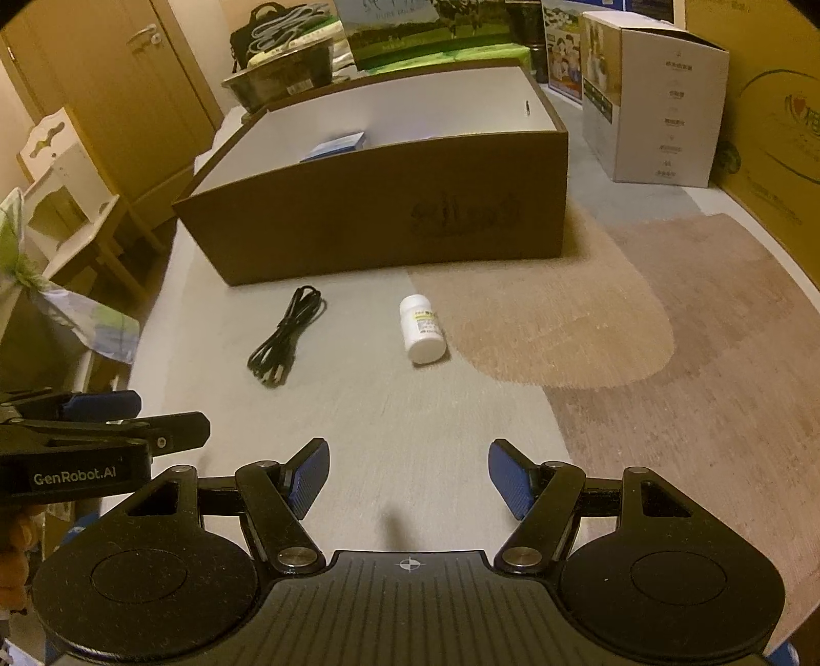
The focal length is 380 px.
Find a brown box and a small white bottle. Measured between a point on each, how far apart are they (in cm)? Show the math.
Brown box: at (459, 174), depth ≈ 25.1 cm
Small white bottle: at (425, 345), depth ≈ 26.1 cm
Difference in the image plane ≈ 12.5 cm
Depth difference = 26.1 − 25.1 = 1.0 cm
Total distance = √(difference in the image plane² + depth difference²) = √(12.5² + 1.0²) = 12.5 cm
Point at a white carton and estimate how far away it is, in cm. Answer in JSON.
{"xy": [653, 79], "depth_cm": 23.9}
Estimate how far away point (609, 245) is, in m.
0.301
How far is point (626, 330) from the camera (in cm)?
25.2
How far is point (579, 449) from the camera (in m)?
0.215
